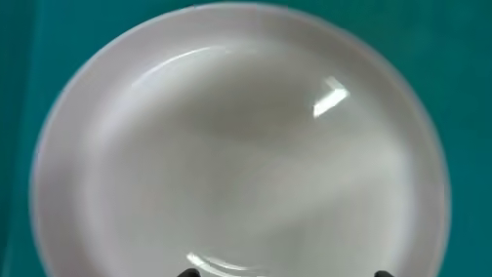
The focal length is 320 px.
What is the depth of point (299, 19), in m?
0.144
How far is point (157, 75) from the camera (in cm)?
14.9
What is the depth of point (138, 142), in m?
0.154
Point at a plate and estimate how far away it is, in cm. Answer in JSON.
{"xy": [239, 162], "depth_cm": 15.8}
